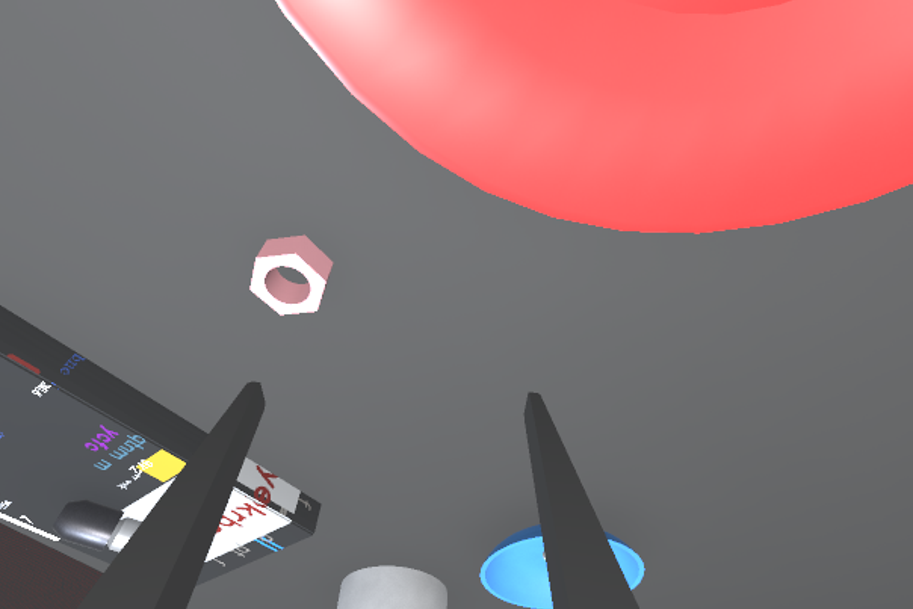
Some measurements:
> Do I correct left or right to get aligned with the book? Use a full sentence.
In the photo, the book is found to the left of the gripper.
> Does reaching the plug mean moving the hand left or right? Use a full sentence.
For alignment with the plug, the direction of travel is left.
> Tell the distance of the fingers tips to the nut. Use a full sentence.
The gap from the gripper tips to the nut is around 3 inches.
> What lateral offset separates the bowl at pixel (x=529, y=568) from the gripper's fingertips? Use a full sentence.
Measured sideways from the fingers, the position of the bowl at pixel (x=529, y=568) is 3 inches right.
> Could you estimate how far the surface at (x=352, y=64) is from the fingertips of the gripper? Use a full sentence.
Right now, the surface at (x=352, y=64) is 3 inches from the gripper tips.
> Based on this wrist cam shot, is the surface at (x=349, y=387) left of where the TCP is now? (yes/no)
yes
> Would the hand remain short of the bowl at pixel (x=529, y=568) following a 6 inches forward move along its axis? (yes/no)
no
